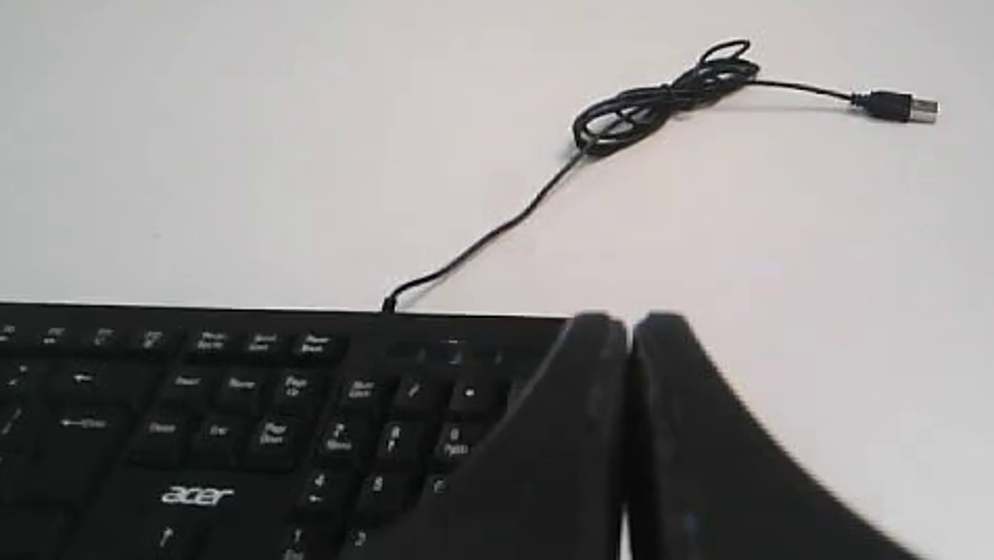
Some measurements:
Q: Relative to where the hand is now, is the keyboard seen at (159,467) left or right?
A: left
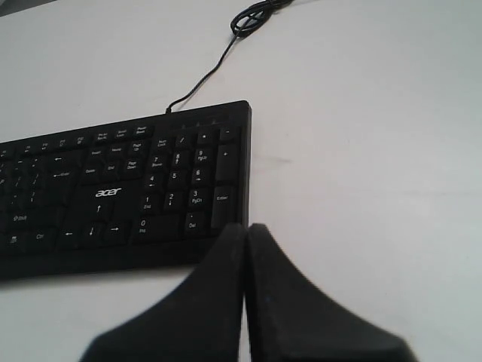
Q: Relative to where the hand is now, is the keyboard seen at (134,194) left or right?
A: left
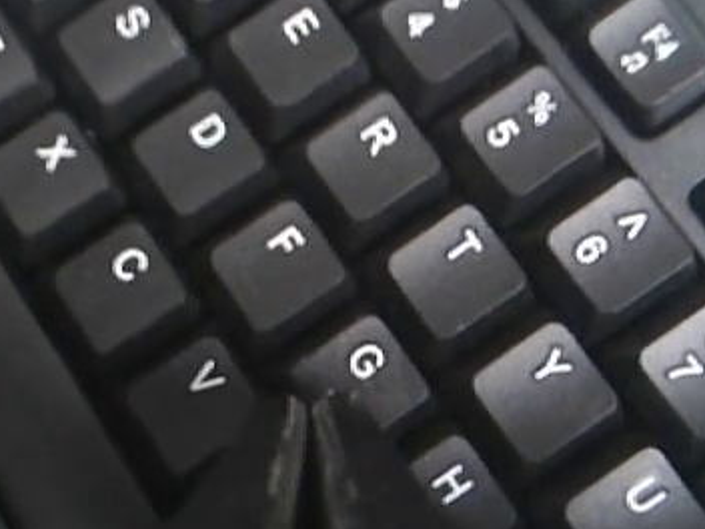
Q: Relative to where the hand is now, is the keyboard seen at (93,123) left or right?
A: left
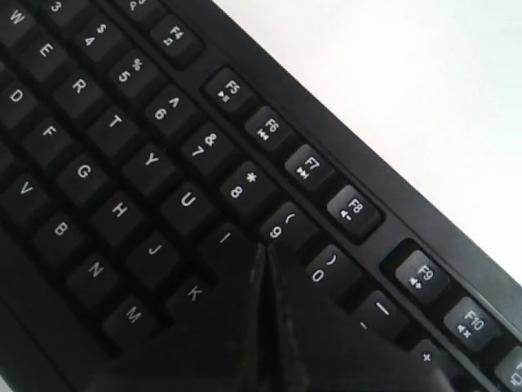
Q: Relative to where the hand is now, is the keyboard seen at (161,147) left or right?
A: left
